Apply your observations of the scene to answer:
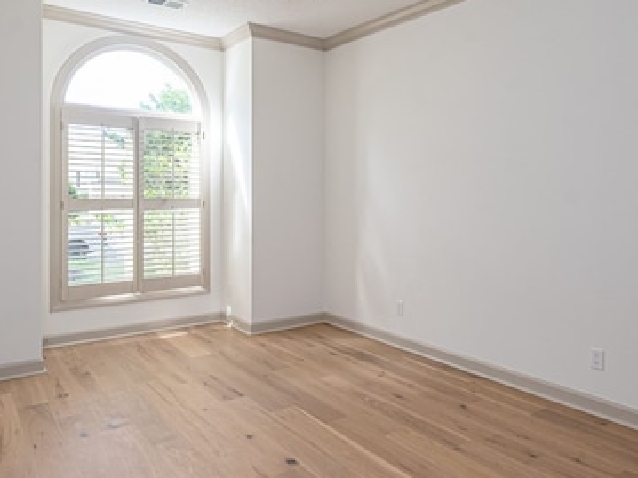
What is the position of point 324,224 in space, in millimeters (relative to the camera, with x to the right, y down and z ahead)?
(61, -150, 5271)

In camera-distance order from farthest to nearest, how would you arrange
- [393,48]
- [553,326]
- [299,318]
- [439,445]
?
[299,318] > [393,48] > [553,326] > [439,445]

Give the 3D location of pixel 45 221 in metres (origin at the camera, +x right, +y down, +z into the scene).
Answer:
(-2.19, -0.16, 4.45)

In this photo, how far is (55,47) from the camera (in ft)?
14.5

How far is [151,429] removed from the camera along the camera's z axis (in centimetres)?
304

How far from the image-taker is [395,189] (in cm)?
444

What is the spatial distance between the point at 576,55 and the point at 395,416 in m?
2.36

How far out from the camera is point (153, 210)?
4.95m

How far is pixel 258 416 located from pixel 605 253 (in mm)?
2180

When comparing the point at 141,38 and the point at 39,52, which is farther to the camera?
the point at 141,38

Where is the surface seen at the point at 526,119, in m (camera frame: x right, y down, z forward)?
(1.34, -0.77, 3.35)

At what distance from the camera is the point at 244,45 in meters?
4.84

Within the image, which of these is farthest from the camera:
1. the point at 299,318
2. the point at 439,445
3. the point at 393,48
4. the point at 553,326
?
the point at 299,318

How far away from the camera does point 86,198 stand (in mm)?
4603

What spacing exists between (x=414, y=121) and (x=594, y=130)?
59.0 inches

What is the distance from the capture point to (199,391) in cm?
358

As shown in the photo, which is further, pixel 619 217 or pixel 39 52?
pixel 39 52

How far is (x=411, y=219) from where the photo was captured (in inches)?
169

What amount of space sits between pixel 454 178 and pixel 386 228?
2.82 ft

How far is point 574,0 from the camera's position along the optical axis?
9.94 ft

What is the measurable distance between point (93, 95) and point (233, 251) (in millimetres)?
1842

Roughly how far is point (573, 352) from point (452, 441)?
977 mm

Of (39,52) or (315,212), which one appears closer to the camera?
(39,52)
